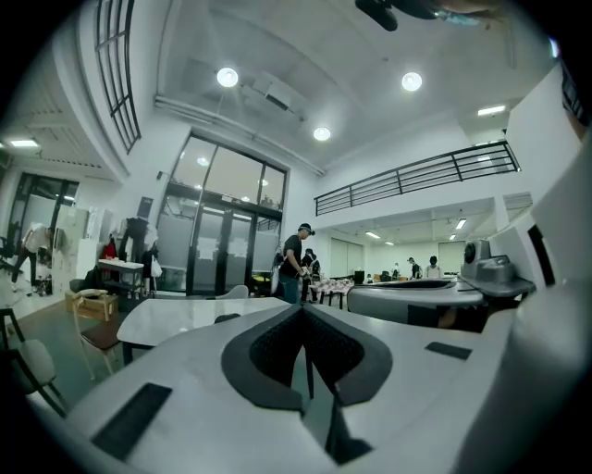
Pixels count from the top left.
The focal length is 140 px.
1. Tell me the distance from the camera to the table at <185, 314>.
64 cm.
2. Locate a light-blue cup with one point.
No light-blue cup visible.
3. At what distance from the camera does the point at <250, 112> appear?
304 cm.
